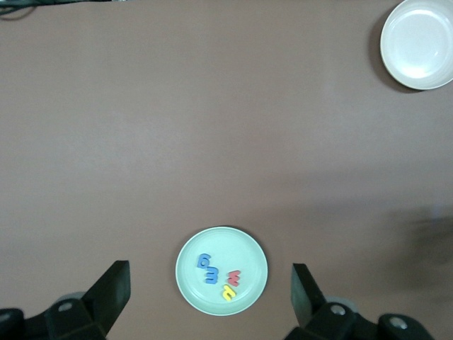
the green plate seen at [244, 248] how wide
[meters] Approximately 0.202 metres
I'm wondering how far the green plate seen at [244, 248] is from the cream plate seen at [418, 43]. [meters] Approximately 0.596 metres
